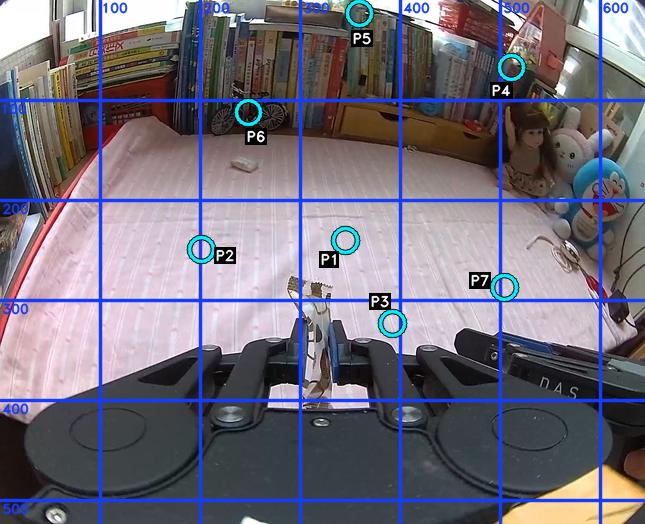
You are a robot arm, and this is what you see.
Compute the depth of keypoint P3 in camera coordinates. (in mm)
Approximately 342 mm
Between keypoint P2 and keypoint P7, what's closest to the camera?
Keypoint P2
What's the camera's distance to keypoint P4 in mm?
Approximately 572 mm
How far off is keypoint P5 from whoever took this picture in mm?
Approximately 503 mm
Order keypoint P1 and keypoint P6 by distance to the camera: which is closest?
Keypoint P1
